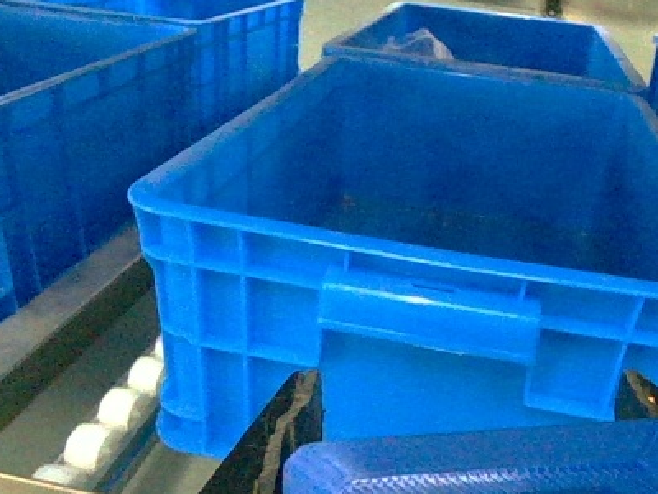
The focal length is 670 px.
Query: The surface at 430,344 from the blue bin at 431,295, distance?
Result: 2.4 centimeters.
Query: Is the blue bin at 431,295 farther from the camera than the surface at 375,386, or is it the other way around?
Result: The surface at 375,386.
Query: Tell me if the surface at 178,302 is beyond 76 centimeters from the camera.
Result: Nope.
Query: What is the distance between the surface at 229,275 and the surface at 109,440, measured point to point?
Result: 15.8 centimeters.
